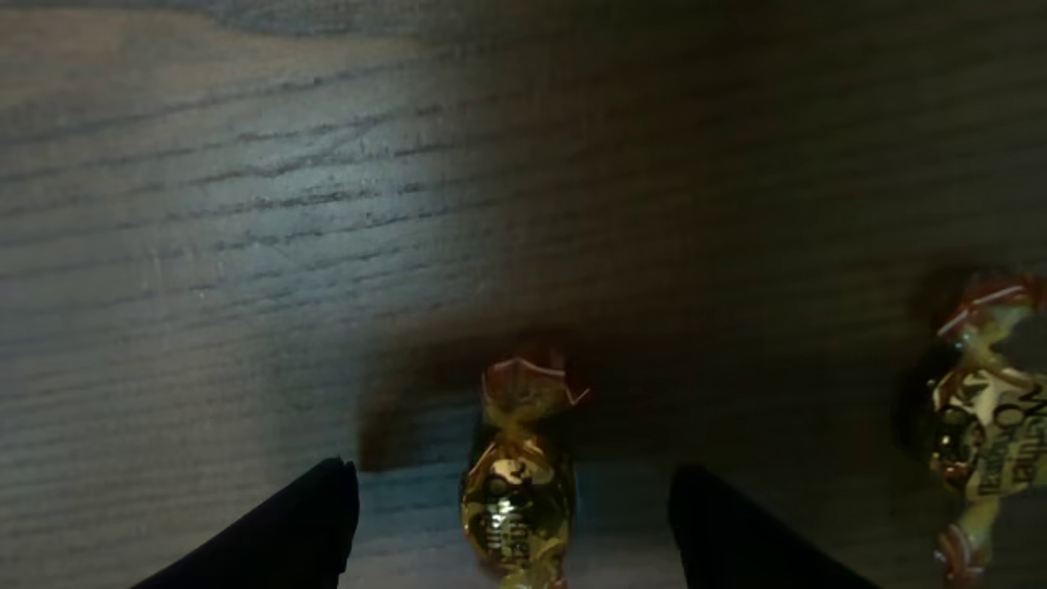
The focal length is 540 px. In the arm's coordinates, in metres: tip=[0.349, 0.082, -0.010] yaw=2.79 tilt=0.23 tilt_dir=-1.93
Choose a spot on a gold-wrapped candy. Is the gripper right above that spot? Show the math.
Gold-wrapped candy: at (521, 467)
Where the gripper would land: (522, 463)
Error right in the picture ≈ -0.001 m
Error up in the picture ≈ 0.005 m
Picture right, in the arm's axes = (cos(yaw), sin(yaw)) = (cos(2.79), sin(2.79)) = (-0.939, 0.344)
Picture up, in the arm's axes = (-sin(yaw), cos(yaw)) = (-0.344, -0.939)
Move = error right × picture right + error up × picture up = -0.001 × (-0.939, 0.344) + 0.005 × (-0.344, -0.939) = (-0.001, -0.005) m
Target = tip + move = (0.349, 0.082) + (-0.001, -0.005) = (0.348, 0.077) m
Length of the move = √((-0.001)² + (-0.005)²) = 0.005 m
Lined up (within 0.02 m)? 0.005 < 0.02, so yes
